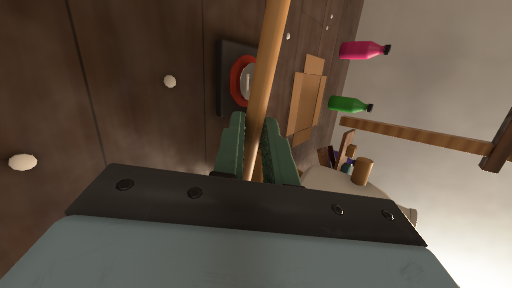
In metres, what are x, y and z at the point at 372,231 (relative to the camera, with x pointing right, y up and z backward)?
(0.039, -0.030, -0.061)

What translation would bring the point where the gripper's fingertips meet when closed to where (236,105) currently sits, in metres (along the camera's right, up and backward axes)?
(-0.033, 0.054, -0.175)

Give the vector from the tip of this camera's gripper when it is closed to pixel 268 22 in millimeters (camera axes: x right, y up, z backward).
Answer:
(11, 63, 34)

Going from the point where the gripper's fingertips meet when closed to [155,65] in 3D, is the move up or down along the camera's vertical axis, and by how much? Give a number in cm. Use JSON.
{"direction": "up", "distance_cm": 8.2}

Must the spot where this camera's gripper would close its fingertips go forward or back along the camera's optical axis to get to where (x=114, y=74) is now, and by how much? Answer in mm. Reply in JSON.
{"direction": "forward", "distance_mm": 45}

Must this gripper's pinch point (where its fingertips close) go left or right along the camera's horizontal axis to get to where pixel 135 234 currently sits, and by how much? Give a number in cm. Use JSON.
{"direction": "left", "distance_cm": 2.7}

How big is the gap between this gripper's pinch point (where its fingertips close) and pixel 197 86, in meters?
0.169

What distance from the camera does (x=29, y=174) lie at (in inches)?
6.67

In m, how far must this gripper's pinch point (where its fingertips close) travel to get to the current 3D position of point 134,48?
0.171

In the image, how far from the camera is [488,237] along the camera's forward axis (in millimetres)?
1397

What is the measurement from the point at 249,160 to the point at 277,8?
10.7 centimetres

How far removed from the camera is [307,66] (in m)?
0.518

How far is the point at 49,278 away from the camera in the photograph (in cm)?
3.5

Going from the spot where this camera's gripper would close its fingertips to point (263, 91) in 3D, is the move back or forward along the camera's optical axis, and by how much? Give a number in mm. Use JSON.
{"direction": "back", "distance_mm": 21}

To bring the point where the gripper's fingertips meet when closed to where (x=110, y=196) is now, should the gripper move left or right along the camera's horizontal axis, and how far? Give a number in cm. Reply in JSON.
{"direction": "left", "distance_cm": 3.9}

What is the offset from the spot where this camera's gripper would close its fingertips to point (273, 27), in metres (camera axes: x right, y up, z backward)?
(0.014, 0.060, 0.034)

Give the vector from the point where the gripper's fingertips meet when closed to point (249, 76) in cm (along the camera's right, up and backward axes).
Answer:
(-0.8, 9.9, -15.5)

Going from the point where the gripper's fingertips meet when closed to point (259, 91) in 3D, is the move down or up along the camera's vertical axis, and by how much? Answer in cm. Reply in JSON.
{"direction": "up", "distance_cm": 2.2}
